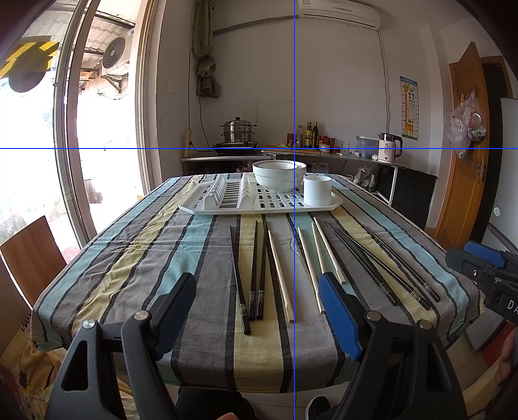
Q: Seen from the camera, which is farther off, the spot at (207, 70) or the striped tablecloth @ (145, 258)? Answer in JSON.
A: {"value": "spot at (207, 70)"}
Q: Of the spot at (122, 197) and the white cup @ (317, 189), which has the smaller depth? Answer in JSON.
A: {"value": "white cup @ (317, 189)"}
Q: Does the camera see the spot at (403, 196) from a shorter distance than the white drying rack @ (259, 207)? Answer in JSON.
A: {"value": false}
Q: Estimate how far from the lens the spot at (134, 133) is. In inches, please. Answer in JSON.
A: {"value_in": 42.2}
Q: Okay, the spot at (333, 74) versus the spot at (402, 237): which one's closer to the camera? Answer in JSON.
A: {"value": "spot at (402, 237)"}
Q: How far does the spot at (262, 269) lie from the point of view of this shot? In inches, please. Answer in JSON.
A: {"value_in": 9.8}
